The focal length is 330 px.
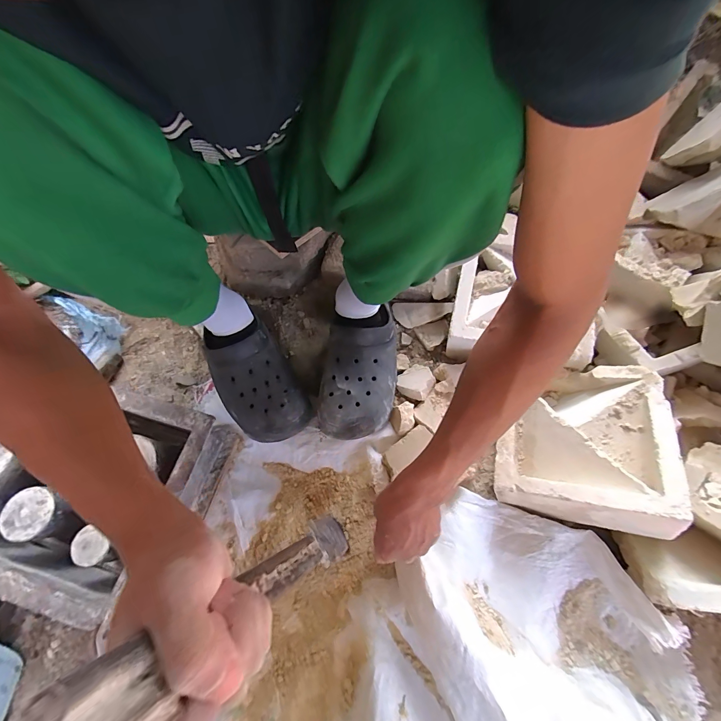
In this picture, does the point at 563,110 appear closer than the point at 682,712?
Yes

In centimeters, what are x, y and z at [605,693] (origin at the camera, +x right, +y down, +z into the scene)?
(30.0, 40.7, 41.0)

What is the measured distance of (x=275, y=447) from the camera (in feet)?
1.731

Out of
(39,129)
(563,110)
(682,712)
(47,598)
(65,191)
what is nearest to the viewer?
(563,110)

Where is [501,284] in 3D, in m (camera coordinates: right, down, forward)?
(0.228, -0.122, 0.541)

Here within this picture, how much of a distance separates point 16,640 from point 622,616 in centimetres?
79.8

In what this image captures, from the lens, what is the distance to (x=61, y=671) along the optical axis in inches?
17.22

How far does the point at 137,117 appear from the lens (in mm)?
189

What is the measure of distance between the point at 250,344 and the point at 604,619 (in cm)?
61.5

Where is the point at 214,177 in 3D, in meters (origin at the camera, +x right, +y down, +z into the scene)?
(-0.149, -0.187, 0.341)

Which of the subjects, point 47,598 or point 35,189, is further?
point 47,598

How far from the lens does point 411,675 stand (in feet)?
1.376

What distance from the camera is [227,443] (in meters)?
0.528

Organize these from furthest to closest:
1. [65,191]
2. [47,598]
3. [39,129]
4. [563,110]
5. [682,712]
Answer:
[682,712]
[47,598]
[65,191]
[39,129]
[563,110]

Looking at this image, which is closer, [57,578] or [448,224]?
[448,224]

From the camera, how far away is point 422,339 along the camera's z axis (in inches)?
23.38

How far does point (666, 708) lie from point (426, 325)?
576 millimetres

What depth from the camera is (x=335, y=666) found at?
0.426 meters

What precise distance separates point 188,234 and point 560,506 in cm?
52.7

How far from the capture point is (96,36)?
150 millimetres

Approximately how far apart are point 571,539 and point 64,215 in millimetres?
630

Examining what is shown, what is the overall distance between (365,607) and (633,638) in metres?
0.350

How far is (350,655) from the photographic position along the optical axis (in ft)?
1.399
